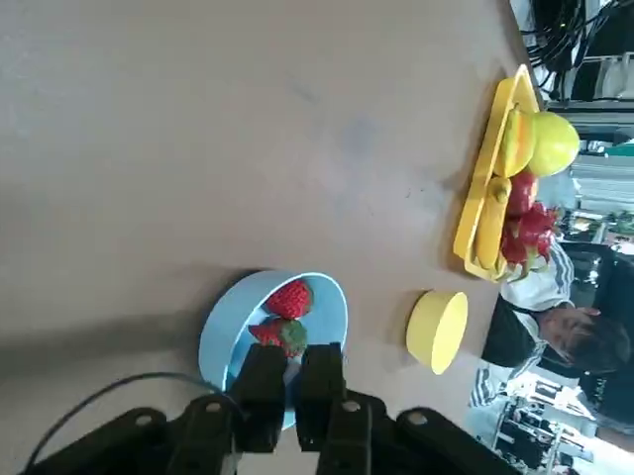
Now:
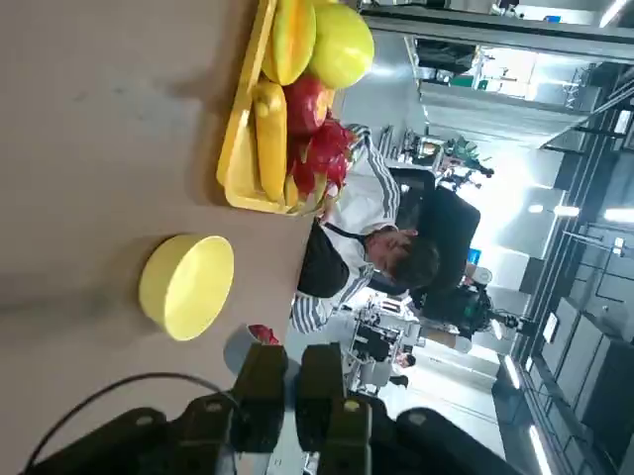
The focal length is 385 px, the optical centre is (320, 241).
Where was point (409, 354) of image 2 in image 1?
[570, 468]
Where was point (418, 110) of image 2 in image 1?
[568, 184]
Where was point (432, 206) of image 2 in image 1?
[611, 283]
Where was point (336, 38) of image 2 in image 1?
[548, 138]
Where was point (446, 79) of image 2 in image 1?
[600, 150]
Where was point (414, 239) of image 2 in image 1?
[597, 319]
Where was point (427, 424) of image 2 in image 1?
on the gripper
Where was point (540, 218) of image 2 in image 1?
out of view
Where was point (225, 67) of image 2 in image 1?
[466, 168]
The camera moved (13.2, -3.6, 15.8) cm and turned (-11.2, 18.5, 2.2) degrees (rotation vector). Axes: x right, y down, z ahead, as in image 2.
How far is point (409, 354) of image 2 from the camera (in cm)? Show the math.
Match in image 1: (570, 468)
Lens distortion: small
With the camera's turn undone = (570, 468) rotated by (11.2, -18.5, -2.2) degrees = (413, 349)
Disparity in y = 349 - 354 = -5 px, too small to triangulate
Depth ~ 619.7 cm
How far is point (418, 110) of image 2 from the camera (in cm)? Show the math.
Match in image 1: (568, 184)
Lens distortion: small
With the camera's turn undone = (568, 184) rotated by (11.2, -18.5, -2.2) degrees = (422, 110)
Disparity in x = 422 - 418 = 4 px, too small to triangulate
Depth ~ 630.9 cm
